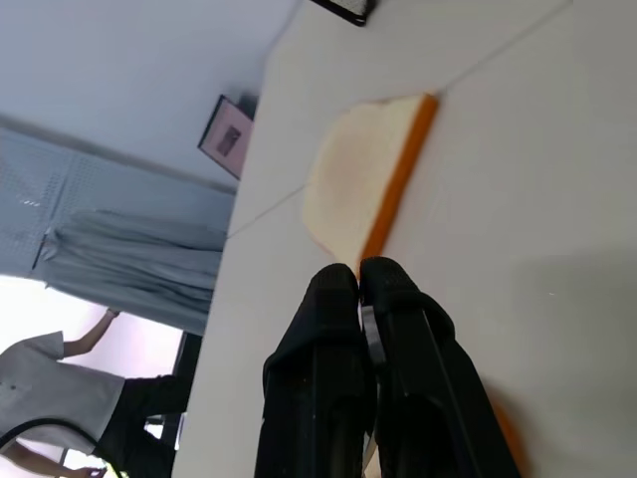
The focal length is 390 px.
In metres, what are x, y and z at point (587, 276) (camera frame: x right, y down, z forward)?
(0.085, 0.011, 0.120)

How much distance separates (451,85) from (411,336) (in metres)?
0.18

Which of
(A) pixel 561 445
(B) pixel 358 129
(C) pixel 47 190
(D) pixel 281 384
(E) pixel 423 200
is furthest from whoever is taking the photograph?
(C) pixel 47 190

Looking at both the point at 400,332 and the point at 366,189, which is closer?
the point at 400,332

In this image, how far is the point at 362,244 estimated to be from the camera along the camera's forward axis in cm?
22.5

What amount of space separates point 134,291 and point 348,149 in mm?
1144

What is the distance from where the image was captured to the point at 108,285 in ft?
4.04

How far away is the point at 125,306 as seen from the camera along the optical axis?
4.020 feet

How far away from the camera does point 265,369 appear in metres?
0.07

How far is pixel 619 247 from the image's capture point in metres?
0.11

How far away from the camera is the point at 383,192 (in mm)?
220

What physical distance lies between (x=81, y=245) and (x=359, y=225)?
1.27 m

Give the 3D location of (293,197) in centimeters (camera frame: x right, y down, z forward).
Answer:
(-2.1, -4.3, 40.4)

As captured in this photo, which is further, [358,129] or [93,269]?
[93,269]

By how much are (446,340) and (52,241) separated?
4.728 feet

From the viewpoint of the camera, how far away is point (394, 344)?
64 millimetres

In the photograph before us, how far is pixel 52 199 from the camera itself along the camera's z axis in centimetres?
123.9

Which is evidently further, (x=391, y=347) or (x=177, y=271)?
(x=177, y=271)

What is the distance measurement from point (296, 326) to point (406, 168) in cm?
16.7

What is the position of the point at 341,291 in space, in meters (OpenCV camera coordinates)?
(0.005, 0.010, 0.076)

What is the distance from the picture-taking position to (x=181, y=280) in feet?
4.05

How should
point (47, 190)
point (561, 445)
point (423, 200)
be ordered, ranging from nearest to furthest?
point (561, 445)
point (423, 200)
point (47, 190)

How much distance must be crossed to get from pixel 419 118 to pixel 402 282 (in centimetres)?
15.9
